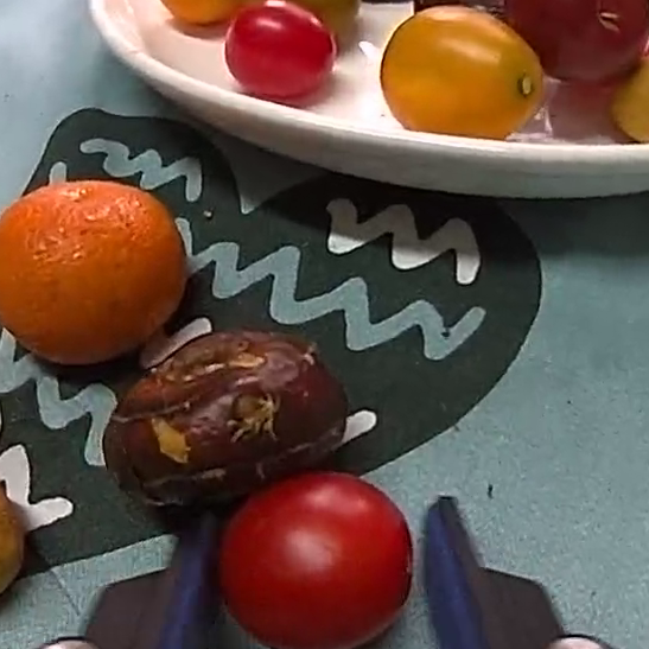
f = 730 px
(1) Is the dark fruit @ 230,414 too wide to fit in the gripper, which opens to 1 cm?
Solution: yes
(2) For moving the dark fruit @ 230,414 to the red tomato @ 317,554, state the direction in the image: up or down.
Solution: down
